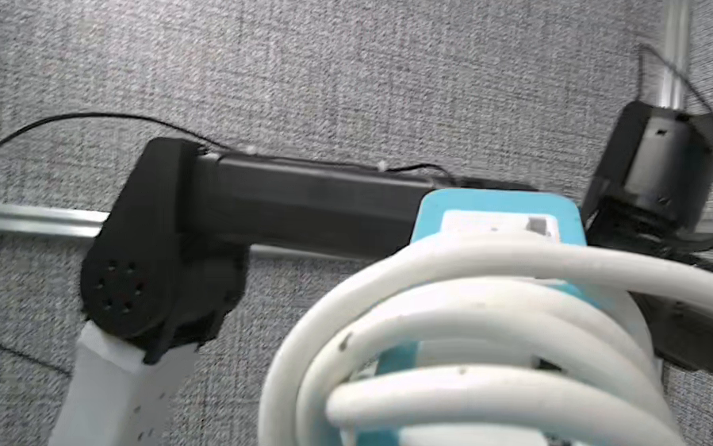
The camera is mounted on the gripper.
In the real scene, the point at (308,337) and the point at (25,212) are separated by 794 mm, point to point.
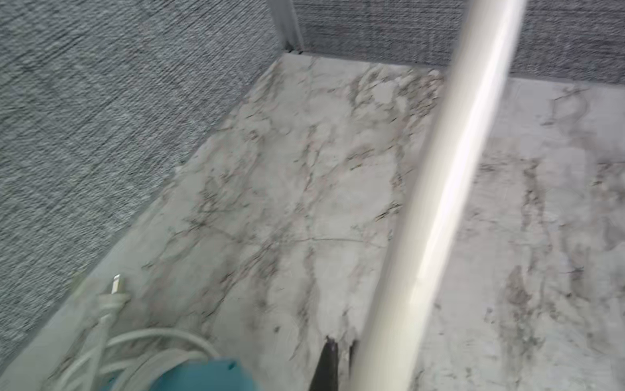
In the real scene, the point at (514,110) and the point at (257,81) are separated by 437 mm, point to point.
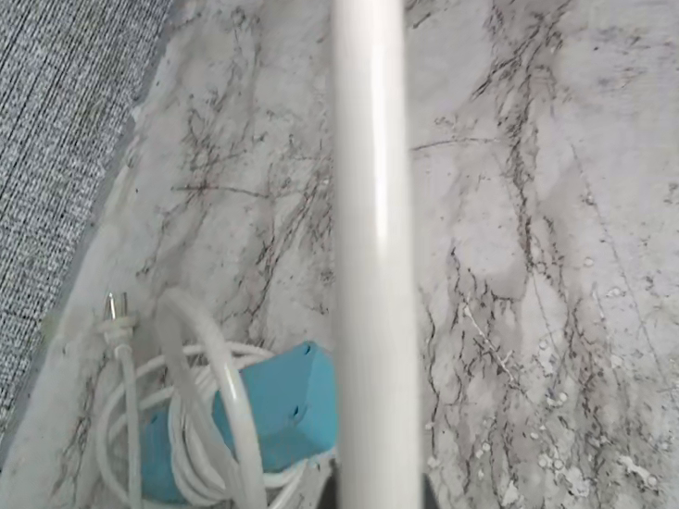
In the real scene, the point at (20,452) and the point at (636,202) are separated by 485 mm, point to point.
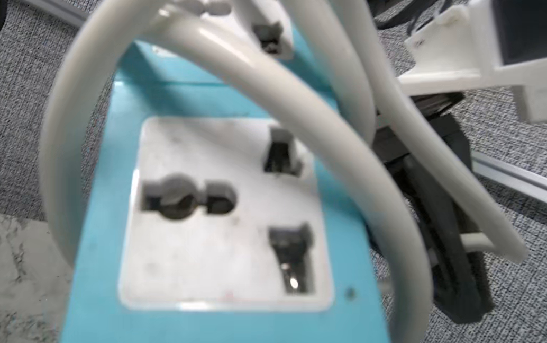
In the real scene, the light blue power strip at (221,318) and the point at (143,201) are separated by 23 mm, point to point.
